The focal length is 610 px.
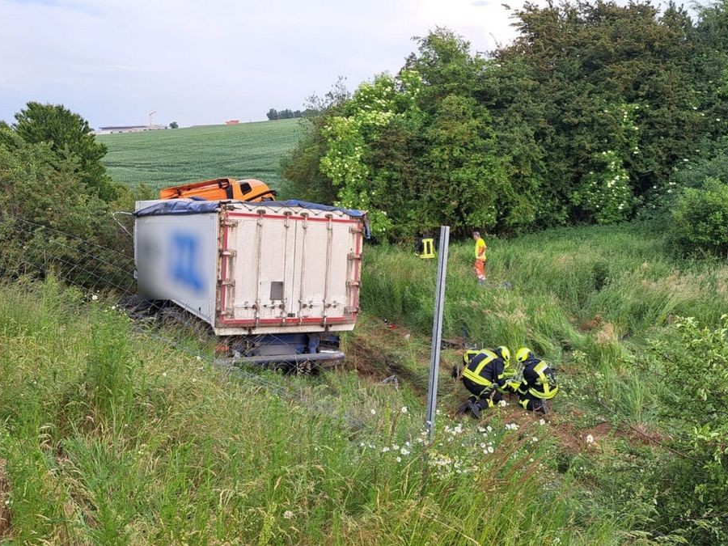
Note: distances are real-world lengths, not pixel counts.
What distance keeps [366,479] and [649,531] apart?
5.66 feet

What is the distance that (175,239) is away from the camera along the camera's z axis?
9.87 meters

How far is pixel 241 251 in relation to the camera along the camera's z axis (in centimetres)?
850

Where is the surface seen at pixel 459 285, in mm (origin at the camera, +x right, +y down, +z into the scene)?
(1983, 252, 12521)

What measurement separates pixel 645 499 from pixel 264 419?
2.35 metres

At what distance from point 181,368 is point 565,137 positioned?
17.7m

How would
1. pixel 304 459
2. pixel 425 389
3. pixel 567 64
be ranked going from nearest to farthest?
pixel 304 459 < pixel 425 389 < pixel 567 64

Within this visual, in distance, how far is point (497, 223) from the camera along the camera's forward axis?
62.3 feet

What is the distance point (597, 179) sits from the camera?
64.5 feet

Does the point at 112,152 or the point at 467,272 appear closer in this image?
the point at 467,272

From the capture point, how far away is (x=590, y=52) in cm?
1992

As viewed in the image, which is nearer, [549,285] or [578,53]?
[549,285]

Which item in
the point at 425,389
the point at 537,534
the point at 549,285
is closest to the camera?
the point at 537,534

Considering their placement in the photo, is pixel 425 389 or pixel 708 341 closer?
pixel 708 341

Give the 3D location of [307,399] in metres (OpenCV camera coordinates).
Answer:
(-0.43, 0.98, 4.75)

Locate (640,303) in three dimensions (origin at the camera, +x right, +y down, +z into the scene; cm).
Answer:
(490, 54, 1047)

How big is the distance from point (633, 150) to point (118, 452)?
19.7 m

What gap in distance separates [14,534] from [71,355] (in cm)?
181

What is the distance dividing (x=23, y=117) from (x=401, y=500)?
78.0 feet

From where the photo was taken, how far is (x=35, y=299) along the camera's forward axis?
20.4 ft

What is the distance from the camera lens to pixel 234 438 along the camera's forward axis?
345 centimetres

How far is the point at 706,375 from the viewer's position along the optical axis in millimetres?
3309

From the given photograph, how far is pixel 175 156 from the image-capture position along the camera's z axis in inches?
1808
